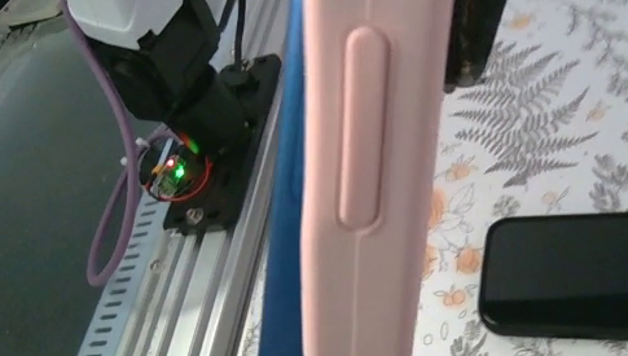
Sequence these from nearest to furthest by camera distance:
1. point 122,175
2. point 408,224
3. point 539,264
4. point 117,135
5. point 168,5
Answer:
point 408,224
point 539,264
point 168,5
point 122,175
point 117,135

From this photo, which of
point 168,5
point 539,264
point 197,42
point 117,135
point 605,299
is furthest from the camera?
point 117,135

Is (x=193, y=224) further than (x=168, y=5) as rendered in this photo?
Yes

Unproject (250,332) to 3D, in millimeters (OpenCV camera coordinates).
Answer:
(-44, 108, 394)

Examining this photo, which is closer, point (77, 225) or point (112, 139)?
point (77, 225)

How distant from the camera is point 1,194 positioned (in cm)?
67.3

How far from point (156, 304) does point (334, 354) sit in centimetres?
41.4

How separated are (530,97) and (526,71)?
0.028m

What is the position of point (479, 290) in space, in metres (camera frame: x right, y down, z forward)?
(0.098, 0.067, 0.316)

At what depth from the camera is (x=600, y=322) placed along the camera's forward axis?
272 mm

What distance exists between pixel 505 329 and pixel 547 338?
0.023 metres

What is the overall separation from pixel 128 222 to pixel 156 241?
27 millimetres

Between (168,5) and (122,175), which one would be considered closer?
(168,5)

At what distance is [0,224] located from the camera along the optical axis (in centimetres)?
63.3

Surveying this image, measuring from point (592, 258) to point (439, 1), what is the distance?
28.9 centimetres

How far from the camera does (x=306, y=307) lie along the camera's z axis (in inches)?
2.37

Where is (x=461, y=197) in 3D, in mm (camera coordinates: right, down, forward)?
(102, 13, 375)

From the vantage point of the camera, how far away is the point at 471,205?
367mm

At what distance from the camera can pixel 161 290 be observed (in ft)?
1.490

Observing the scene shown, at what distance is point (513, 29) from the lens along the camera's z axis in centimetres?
45.0

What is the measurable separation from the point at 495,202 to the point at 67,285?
14.91 inches

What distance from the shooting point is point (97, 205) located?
571mm

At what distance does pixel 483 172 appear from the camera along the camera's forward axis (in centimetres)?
37.8
